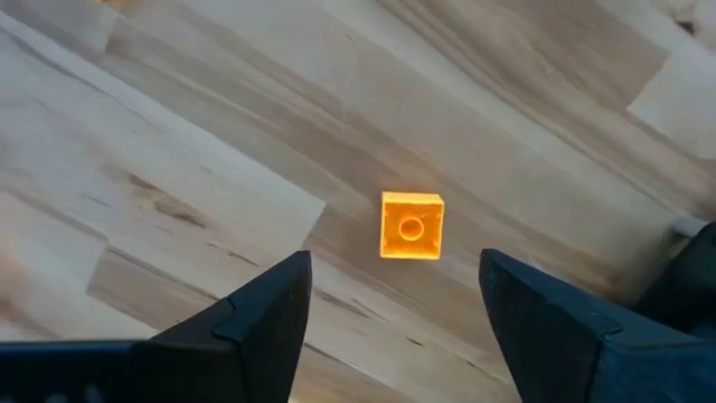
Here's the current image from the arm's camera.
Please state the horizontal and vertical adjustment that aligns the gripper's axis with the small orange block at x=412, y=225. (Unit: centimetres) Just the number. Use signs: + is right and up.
(1.5, -2.4)
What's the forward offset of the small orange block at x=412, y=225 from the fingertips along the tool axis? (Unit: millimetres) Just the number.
81
